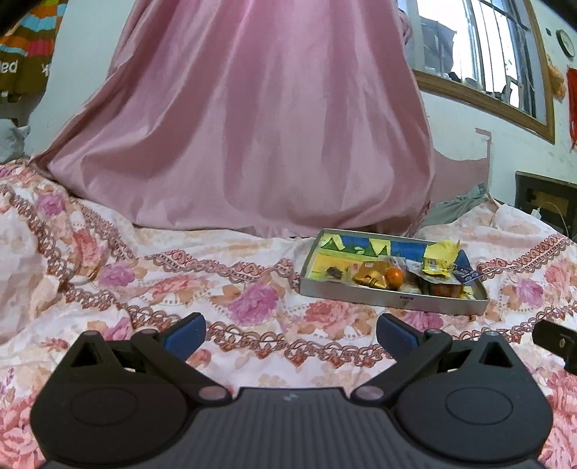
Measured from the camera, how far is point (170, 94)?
21.29 inches

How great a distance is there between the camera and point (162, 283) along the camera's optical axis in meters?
0.43

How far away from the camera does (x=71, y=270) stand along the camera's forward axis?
385 millimetres

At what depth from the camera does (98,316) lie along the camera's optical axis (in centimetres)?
32.5

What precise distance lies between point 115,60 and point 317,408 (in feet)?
2.70

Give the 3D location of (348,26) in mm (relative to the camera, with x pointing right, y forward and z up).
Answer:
(170, 581, 674)

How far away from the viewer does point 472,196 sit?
2.834 ft

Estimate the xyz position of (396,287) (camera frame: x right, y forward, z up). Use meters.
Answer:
(0.178, 0.427, -0.063)

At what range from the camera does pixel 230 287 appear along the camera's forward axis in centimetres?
43.8

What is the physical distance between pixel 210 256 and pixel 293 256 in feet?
0.56

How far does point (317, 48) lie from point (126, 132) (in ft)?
1.86

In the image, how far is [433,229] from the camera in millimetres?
715

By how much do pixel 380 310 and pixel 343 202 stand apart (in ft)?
1.39

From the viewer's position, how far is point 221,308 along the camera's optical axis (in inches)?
15.19

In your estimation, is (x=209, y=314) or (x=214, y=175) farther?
(x=214, y=175)

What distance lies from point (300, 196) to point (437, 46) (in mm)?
879

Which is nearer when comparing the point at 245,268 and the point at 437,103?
the point at 245,268

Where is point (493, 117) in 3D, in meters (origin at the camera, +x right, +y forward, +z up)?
(0.838, 0.771, 0.554)

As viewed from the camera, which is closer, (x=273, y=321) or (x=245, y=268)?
(x=273, y=321)

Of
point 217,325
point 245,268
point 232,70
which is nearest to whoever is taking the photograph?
point 217,325

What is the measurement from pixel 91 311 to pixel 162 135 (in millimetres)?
468

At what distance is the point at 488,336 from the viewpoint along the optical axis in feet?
0.25

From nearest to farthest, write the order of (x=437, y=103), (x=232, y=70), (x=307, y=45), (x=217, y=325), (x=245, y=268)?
(x=217, y=325)
(x=245, y=268)
(x=307, y=45)
(x=232, y=70)
(x=437, y=103)
